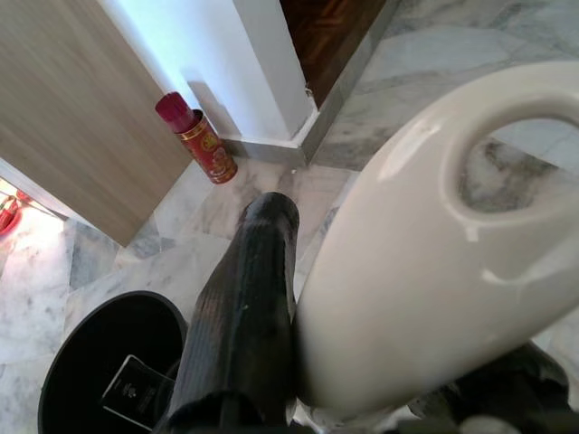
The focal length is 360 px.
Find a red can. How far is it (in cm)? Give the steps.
Pixel: (187, 122)
Opposite edges: (166, 95), (231, 178)
Span in the image = √((231 − 166)² + (178 − 95)²) = 105 px
Real span ≈ 31.6 cm
Depth = focal length × real span / span in the image = 360 × 31.6 / 105 = 108.3 cm
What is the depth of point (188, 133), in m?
1.018
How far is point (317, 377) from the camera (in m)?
0.067
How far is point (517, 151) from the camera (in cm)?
92.9
